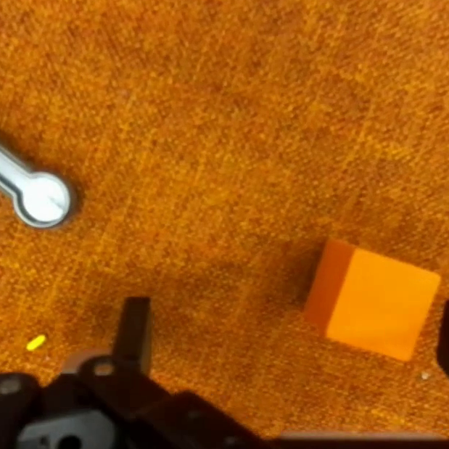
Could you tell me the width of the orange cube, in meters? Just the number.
0.032

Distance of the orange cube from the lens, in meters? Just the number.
0.139

